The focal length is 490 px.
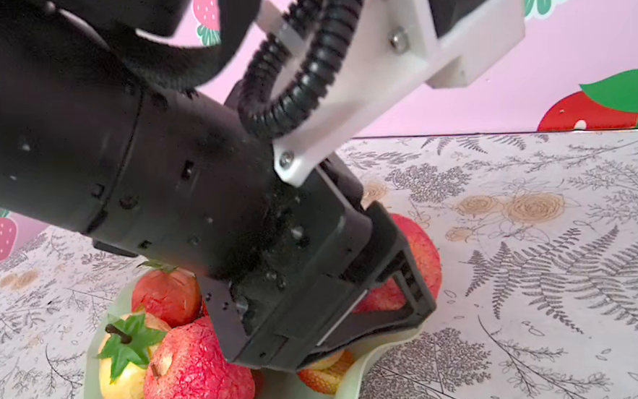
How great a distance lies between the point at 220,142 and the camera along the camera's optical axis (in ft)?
0.47

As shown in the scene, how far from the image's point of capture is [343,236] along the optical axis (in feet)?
0.49

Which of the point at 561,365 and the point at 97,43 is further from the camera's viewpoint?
the point at 561,365

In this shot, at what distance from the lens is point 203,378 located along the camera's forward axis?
21.7 centimetres

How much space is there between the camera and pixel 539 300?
348 mm

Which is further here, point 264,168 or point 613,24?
point 613,24

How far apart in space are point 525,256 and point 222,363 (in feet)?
0.82

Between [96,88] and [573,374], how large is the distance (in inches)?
11.31

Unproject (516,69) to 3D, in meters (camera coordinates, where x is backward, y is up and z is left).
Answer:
(-0.552, 0.113, -0.181)

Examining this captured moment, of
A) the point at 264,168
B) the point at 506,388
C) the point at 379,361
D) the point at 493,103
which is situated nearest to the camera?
the point at 264,168

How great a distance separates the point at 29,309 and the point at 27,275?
95 millimetres

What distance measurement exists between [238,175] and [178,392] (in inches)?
4.79

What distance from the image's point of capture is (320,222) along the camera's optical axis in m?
0.15

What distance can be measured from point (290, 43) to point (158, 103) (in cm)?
3.8

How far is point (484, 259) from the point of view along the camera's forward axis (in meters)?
0.40

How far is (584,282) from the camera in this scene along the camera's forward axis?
35.2cm

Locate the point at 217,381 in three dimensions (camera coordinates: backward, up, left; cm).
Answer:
(-21.9, -8.1, 4.8)

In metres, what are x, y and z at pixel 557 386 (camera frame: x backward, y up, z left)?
(-0.291, -0.097, -0.125)

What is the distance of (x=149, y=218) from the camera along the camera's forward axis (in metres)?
0.14

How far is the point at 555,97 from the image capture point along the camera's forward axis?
546 millimetres

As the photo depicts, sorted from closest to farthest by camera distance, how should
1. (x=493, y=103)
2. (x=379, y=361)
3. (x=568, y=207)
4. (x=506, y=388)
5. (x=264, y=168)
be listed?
(x=264, y=168)
(x=506, y=388)
(x=379, y=361)
(x=568, y=207)
(x=493, y=103)

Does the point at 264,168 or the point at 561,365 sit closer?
the point at 264,168

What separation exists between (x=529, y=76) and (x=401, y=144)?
12.8 centimetres
